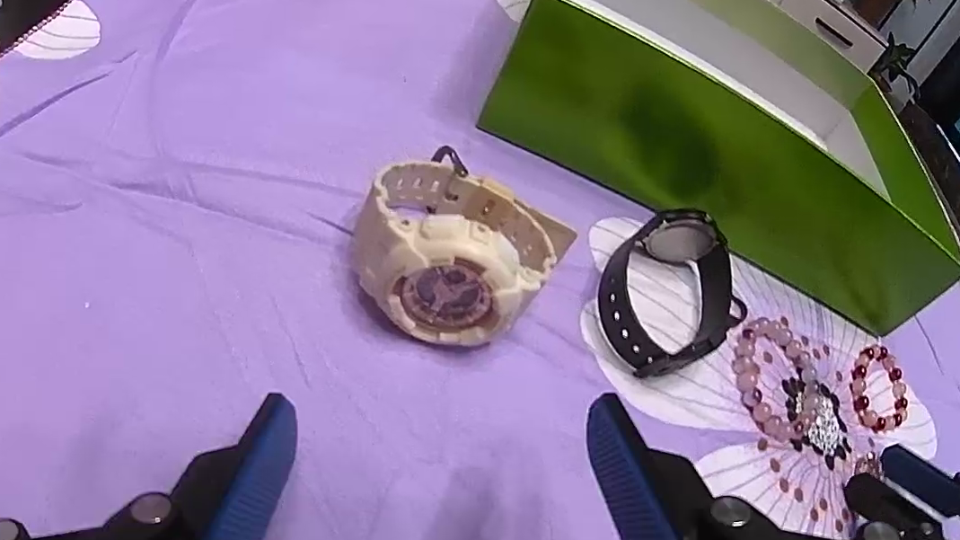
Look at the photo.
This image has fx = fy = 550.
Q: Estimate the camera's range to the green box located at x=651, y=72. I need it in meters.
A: 0.192 m
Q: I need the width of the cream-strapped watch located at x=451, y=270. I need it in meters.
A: 0.055 m
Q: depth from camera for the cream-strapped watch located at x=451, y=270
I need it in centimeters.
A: 15.0 cm
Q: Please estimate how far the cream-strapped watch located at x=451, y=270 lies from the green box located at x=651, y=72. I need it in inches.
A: 4.6 in
